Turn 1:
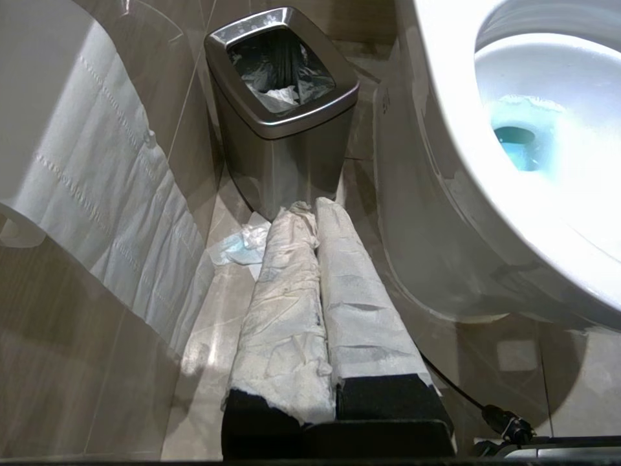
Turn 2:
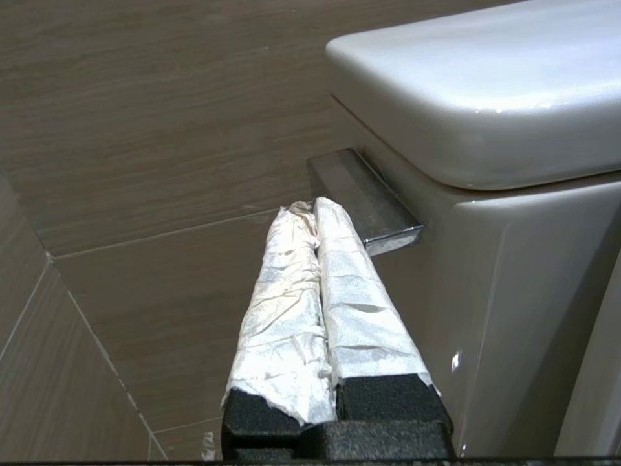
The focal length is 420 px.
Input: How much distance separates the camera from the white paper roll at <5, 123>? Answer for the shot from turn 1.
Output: ~16.0 cm
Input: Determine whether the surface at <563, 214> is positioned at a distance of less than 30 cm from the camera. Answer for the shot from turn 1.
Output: no
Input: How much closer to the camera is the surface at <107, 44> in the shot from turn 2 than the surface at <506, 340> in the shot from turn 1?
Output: 43.3 cm
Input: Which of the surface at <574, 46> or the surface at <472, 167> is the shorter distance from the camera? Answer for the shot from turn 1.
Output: the surface at <472, 167>
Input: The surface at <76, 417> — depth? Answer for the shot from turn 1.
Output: ~38.7 cm
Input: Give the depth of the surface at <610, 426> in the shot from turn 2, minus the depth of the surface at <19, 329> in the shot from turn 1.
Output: -14.3 cm
